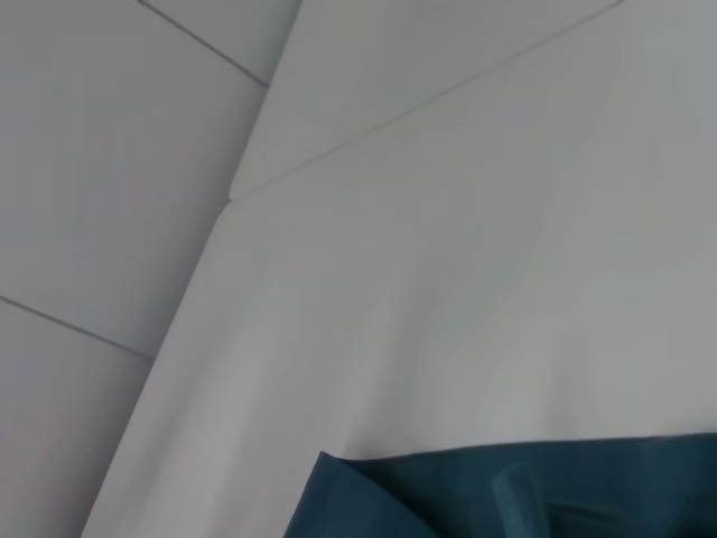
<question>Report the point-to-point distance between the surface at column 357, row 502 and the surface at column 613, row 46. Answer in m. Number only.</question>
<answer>0.275</answer>
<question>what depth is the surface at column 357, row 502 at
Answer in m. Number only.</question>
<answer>0.340</answer>
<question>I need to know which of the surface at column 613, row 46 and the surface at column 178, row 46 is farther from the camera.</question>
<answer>surface at column 178, row 46</answer>
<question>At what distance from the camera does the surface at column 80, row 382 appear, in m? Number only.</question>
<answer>0.803</answer>
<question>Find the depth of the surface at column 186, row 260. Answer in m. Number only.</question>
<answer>0.866</answer>
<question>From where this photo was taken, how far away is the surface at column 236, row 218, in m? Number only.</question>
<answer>0.771</answer>
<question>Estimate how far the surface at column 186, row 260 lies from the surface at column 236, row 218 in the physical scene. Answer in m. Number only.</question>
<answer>0.134</answer>
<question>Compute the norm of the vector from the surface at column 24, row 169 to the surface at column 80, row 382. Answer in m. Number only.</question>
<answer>0.251</answer>
